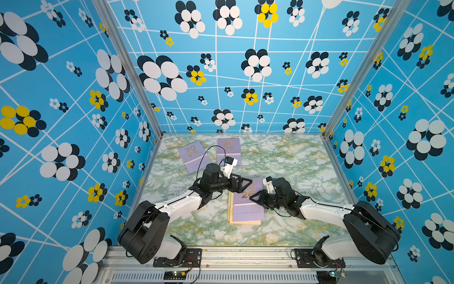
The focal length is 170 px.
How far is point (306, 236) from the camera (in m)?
0.811
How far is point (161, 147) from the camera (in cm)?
115.8
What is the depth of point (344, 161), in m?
1.073
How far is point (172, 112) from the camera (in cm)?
113.5
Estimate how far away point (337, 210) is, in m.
0.516
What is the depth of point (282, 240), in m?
0.802
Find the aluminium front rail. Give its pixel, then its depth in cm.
(261, 265), 73.8 cm
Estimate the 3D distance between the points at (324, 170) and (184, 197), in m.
0.844
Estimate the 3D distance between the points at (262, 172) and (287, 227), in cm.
32.0
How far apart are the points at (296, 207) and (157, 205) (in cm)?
47.5
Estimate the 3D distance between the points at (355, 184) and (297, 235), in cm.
46.1
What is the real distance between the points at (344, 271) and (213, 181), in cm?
63.1
